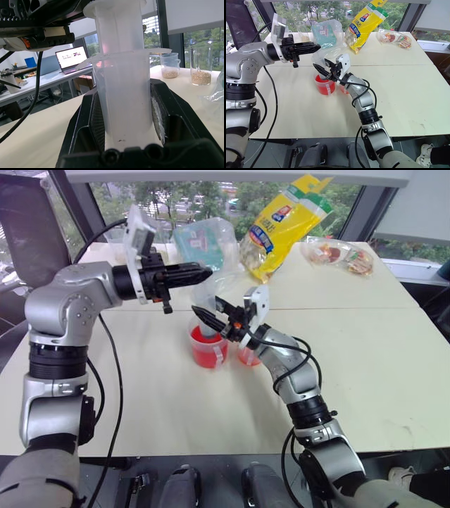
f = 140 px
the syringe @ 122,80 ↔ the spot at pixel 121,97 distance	0.010 m
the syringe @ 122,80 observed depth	0.075 m
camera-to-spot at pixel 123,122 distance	0.082 m
